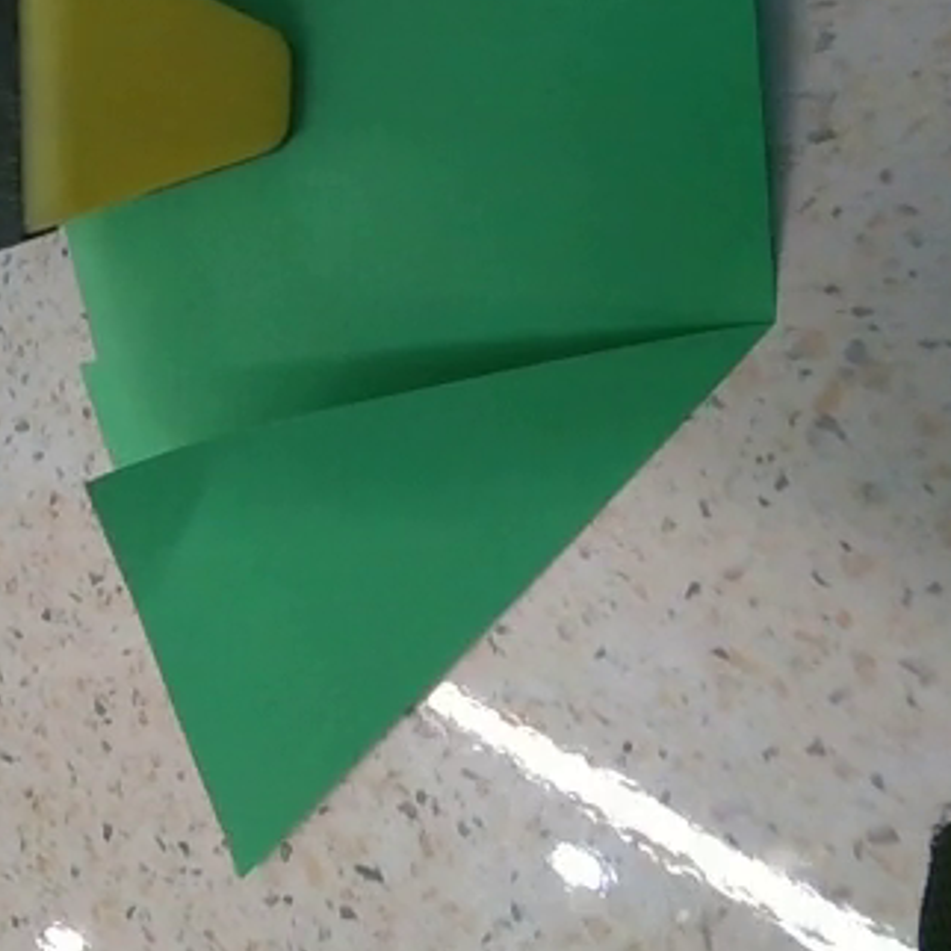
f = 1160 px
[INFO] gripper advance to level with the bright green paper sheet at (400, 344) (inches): 4
